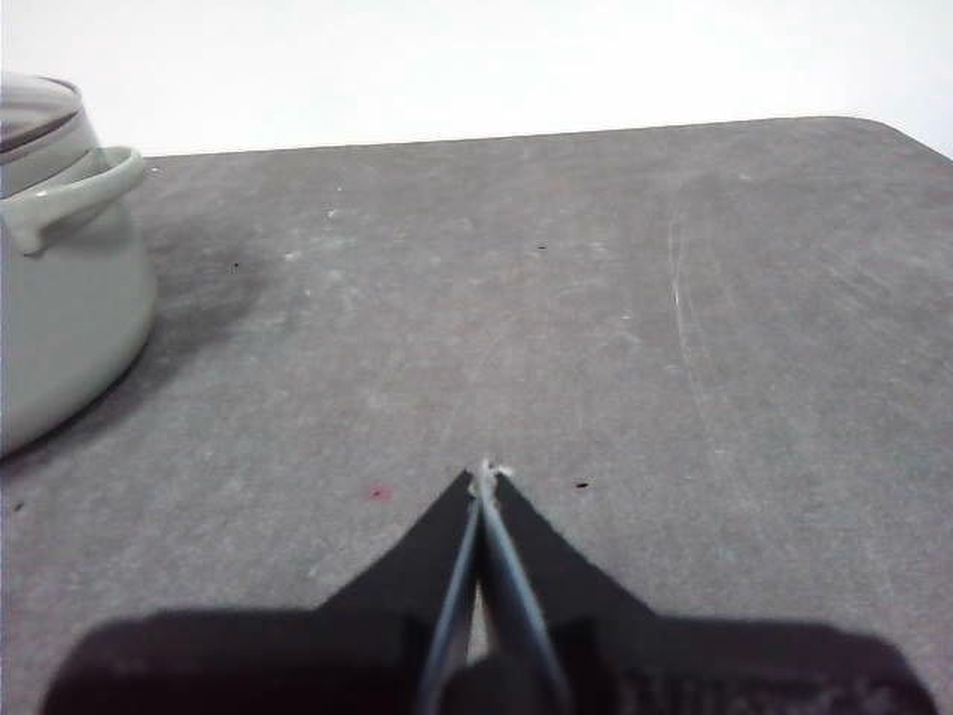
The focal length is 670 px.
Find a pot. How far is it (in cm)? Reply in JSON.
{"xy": [60, 298], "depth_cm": 30.9}
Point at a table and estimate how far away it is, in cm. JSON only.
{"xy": [670, 298], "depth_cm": 42.2}
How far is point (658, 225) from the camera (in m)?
0.515
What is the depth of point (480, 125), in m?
0.720
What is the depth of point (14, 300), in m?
0.289
